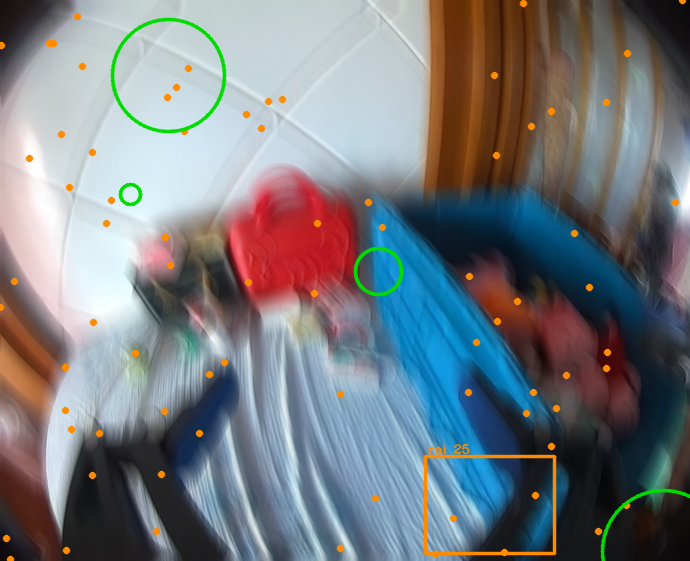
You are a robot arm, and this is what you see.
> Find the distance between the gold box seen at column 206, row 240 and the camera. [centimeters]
58.1 cm
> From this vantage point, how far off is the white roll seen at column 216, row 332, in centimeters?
53.5 cm
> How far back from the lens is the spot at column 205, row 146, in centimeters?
51.0 cm
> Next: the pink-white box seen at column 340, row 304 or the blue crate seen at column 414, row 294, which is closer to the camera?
the blue crate
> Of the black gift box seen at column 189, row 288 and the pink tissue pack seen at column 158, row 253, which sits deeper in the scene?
the black gift box
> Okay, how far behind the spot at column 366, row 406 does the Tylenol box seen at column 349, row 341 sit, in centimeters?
9.0 cm
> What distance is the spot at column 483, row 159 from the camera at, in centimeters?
69.1 cm
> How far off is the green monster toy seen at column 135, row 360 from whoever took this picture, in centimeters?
49.7 cm
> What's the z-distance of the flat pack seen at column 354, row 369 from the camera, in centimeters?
52.6 cm
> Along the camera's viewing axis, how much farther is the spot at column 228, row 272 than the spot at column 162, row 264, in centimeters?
11.5 cm
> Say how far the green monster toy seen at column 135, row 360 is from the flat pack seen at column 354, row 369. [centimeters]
54.7 cm
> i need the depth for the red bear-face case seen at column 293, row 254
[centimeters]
58.6 cm
